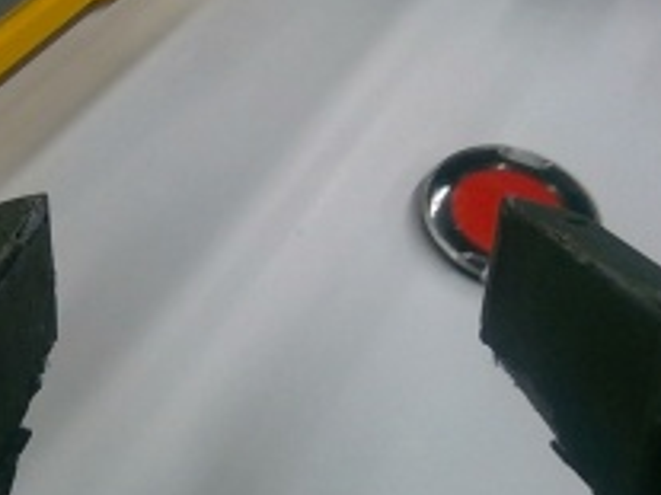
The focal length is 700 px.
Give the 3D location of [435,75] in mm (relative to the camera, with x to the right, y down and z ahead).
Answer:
(46, -77, 316)

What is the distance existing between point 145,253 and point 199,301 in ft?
0.093

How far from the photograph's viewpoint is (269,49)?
0.315 metres

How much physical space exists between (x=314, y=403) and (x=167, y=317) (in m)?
0.057

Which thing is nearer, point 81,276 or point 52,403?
point 52,403

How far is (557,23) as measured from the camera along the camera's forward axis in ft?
1.132

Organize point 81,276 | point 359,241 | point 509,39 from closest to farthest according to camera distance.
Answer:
point 81,276 < point 359,241 < point 509,39

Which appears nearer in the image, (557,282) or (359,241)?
(557,282)

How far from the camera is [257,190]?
0.886ft

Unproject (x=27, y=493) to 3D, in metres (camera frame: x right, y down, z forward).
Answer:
(-0.090, 0.073, 0.198)

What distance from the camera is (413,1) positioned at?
1.131 ft

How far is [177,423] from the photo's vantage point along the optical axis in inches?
8.52

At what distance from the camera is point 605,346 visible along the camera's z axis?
8.7 cm

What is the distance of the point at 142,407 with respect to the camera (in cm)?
21.8

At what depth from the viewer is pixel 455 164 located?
276 mm

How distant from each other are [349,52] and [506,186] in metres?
0.099

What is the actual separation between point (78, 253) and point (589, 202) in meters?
0.189
